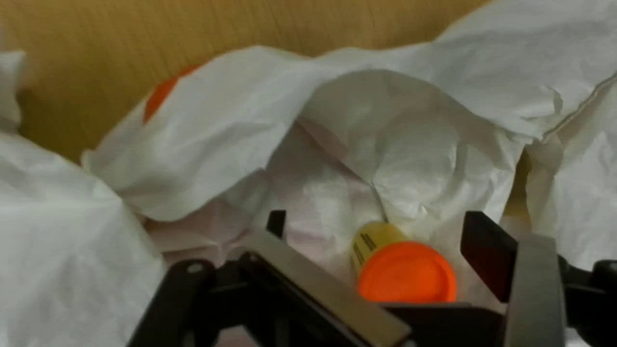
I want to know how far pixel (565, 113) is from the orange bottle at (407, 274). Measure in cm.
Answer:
11.3
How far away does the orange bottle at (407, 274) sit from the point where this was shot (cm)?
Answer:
18.2
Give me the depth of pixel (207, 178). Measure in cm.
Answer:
15.8
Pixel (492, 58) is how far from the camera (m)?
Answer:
0.148
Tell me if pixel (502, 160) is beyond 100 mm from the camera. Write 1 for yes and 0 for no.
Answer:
1
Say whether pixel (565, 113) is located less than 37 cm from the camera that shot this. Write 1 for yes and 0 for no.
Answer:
1
